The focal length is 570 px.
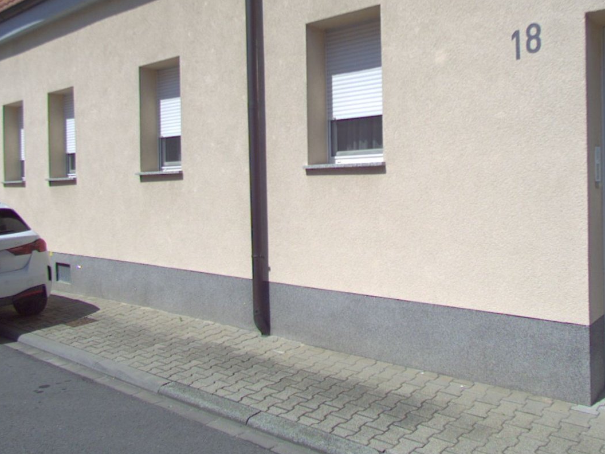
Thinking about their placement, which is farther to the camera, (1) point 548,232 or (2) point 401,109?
(2) point 401,109

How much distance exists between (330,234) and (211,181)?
66.2 inches

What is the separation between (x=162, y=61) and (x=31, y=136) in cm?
354

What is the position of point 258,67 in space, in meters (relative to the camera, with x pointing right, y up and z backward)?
(-0.42, 1.49, -5.43)

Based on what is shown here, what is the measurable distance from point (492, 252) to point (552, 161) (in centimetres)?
73

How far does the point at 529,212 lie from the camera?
12.5 feet

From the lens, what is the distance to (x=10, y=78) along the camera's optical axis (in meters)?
9.44

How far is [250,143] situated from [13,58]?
602cm

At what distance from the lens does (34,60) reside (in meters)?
8.77

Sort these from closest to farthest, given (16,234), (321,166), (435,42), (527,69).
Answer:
(527,69), (435,42), (321,166), (16,234)

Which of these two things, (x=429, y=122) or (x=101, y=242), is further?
(x=101, y=242)

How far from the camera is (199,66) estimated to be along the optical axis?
6.09 m

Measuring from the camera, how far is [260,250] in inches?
217

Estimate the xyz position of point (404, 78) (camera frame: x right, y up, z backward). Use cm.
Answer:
(80, 113, -437)

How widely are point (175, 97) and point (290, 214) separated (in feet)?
8.37

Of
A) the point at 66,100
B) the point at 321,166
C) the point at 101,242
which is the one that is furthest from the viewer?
the point at 66,100

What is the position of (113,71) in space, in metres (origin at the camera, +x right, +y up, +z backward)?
(-2.41, 1.92, -7.25)

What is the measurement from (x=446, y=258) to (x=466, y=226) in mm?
287

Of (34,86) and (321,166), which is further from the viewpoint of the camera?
(34,86)

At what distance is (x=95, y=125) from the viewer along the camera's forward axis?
301 inches

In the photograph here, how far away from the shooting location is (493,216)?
401 cm

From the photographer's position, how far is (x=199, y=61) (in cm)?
608

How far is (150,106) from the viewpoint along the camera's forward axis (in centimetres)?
704
